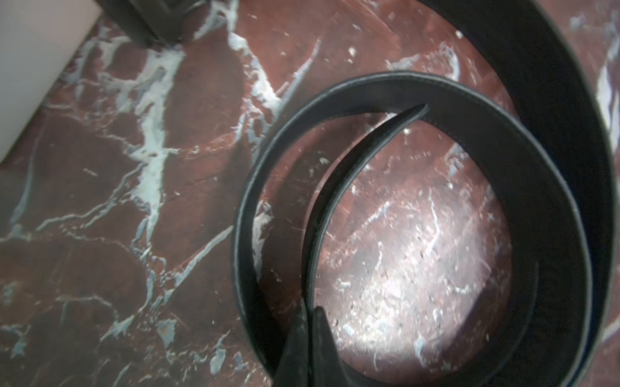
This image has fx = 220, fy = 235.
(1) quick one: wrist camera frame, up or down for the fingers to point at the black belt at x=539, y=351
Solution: Down.
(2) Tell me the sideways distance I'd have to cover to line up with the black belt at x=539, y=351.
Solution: Right 120 mm.
